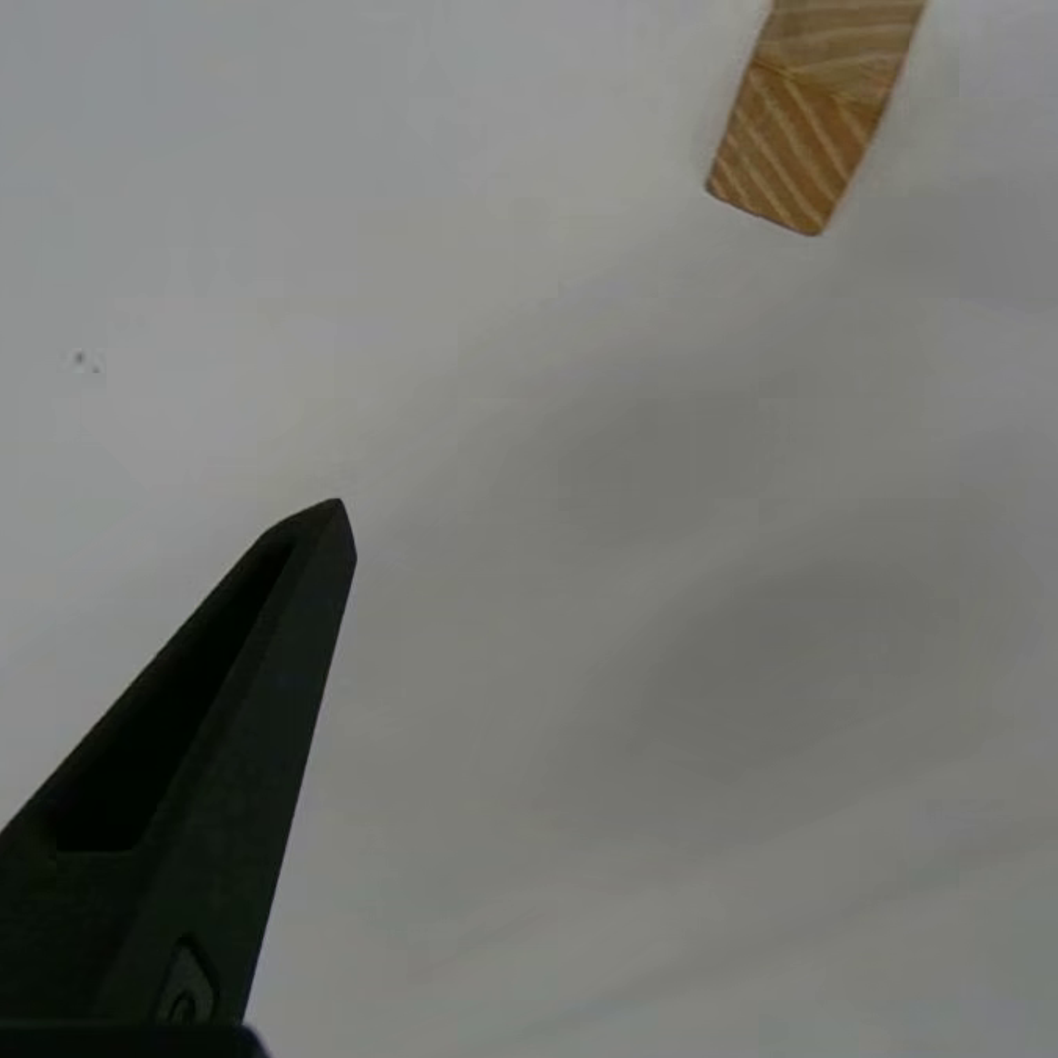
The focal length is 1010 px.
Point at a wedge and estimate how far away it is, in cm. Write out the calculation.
Position in the image: (814, 108)
Endpoints: (744, 67), (879, 122)
Apparent size = sqrt((879 - 744)**2 + (122 - 67)**2) = 146 px
Real size ~ 2.5 cm
Distance = focal length * real size / apparent size = 1010 * 2.5 / 146 = 17.3 cm
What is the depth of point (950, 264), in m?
0.201
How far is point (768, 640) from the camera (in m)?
0.237
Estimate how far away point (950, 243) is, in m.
0.199
